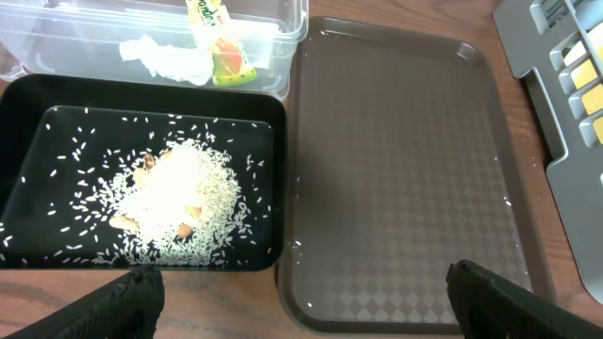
EE-frame delta to the paper scrap at (166, 57): left: 150 mm, then up: 36 mm, then forward: 281 mm
closest to fingertips between the brown tray at (405, 161) and the black tray at (19, 112): the brown tray
up/down move to align with the wrapper at (221, 42) (tool frame): up: 52 mm
the wrapper at (221, 42) side relative to gripper (left/right): left
